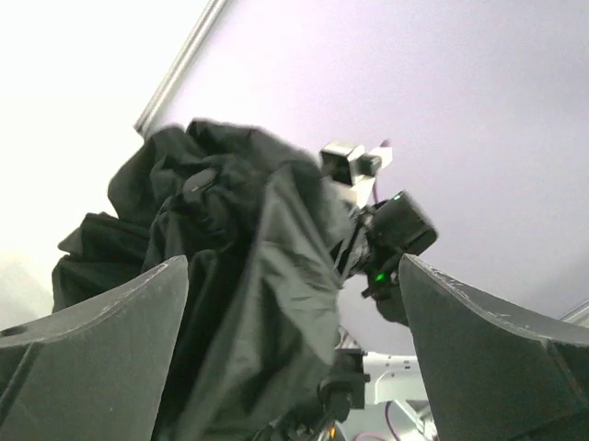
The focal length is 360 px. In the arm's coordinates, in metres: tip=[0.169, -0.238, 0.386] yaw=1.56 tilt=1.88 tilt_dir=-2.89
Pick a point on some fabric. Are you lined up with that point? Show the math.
Fabric: at (285, 209)
Spot straight below the gripper: below the picture
Gap right in the picture ≈ 0.005 m
Gap up in the picture ≈ 0.083 m
Picture right, in the arm's axes = (cos(yaw), sin(yaw)) = (cos(1.56), sin(1.56)) = (0.011, 1.000)
Picture up, in the arm's axes = (-sin(yaw), cos(yaw)) = (-1.000, 0.011)
Move = gap right × picture right + gap up × picture up = 0.005 × (0.011, 1.000) + 0.083 × (-1.000, 0.011) = (-0.083, 0.006) m
Goal = tip + move = (0.169, -0.238) + (-0.083, 0.006) = (0.086, -0.232) m
Distance to move = √((-0.083)² + 0.006²) = 0.083 m
Lined up (within 0.02 m)? 0.083 ≥ 0.02, so no
